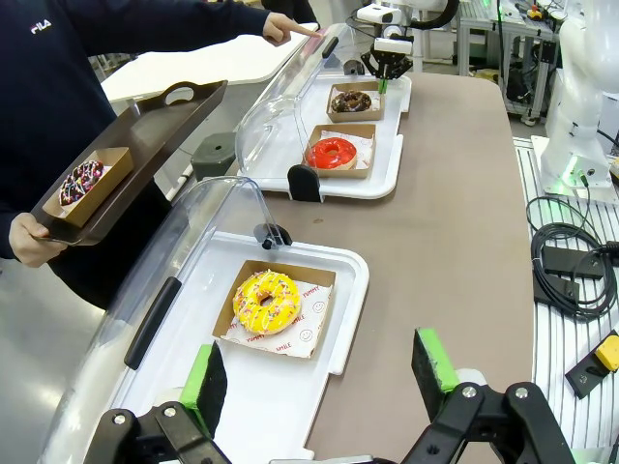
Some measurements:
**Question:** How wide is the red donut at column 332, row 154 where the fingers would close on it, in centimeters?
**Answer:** ~9 centimeters.

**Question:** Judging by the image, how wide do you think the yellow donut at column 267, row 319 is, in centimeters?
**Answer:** ~9 centimeters.

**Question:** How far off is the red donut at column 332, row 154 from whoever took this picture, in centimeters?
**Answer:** ~65 centimeters.

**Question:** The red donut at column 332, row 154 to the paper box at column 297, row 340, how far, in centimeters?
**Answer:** ~36 centimeters.

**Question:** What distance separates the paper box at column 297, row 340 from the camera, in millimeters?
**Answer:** ~451 millimeters.

